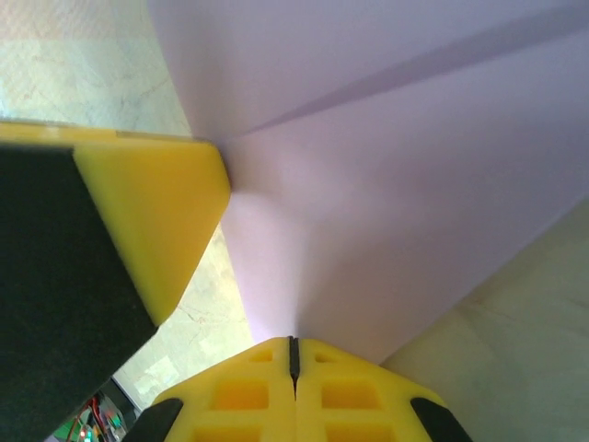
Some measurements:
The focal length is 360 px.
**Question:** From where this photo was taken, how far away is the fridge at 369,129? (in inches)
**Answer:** Not in this picture

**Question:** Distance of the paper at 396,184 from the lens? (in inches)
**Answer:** 2.4

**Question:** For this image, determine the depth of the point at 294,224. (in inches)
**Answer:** 3.2

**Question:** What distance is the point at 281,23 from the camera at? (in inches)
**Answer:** 2.6

